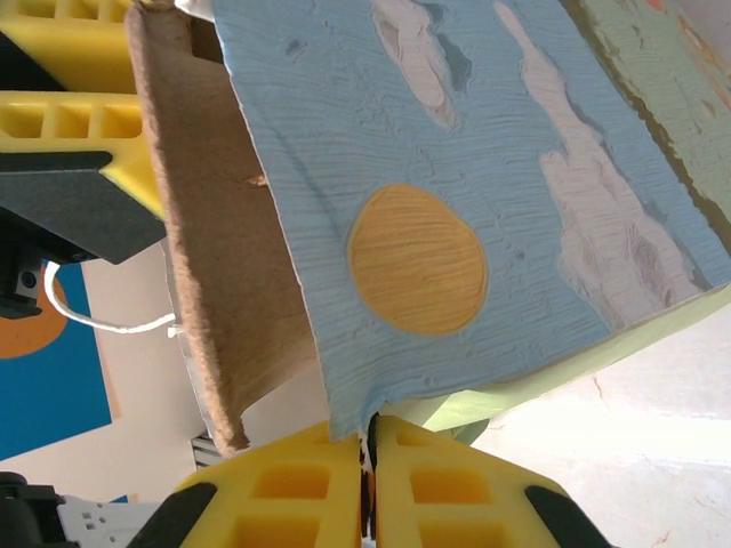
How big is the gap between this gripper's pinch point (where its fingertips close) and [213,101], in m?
0.08

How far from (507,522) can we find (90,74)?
168 mm

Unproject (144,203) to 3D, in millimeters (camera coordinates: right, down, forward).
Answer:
(-64, -20, 130)

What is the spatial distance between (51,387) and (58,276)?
0.589ft

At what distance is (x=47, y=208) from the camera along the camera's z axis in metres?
0.12

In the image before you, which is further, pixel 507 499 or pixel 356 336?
pixel 356 336

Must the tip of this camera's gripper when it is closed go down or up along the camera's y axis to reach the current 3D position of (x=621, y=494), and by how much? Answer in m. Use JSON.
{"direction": "down", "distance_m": 0.122}

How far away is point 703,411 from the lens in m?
0.27

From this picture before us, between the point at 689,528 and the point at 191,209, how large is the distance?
360mm

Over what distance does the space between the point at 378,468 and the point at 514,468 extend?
0.068 ft

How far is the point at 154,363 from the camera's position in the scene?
0.82 m

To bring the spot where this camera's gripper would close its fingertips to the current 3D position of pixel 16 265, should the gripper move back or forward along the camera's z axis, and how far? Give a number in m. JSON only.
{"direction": "forward", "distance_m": 0.060}

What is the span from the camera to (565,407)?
1.093 feet

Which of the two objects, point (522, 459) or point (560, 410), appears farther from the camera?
point (522, 459)

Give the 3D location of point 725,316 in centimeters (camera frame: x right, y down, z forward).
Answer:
(21.1, 2.5, 25.9)

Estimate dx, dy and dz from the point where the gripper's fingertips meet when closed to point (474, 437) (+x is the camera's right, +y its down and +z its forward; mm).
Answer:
(93, 106, 287)

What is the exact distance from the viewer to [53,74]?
0.14m

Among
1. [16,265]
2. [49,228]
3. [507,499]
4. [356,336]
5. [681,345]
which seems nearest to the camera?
[507,499]

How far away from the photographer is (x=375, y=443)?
76 mm

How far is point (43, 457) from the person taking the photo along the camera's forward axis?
0.69 metres

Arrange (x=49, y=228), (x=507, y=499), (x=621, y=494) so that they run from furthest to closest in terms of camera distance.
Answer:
(x=621, y=494)
(x=49, y=228)
(x=507, y=499)

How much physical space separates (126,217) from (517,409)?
32.4cm

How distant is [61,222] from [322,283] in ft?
0.32

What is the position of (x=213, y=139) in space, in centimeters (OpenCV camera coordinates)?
(-3.2, -2.9, 9.6)

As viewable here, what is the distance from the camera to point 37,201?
0.394ft

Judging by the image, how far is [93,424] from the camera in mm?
738

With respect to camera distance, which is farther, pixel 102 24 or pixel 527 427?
pixel 527 427
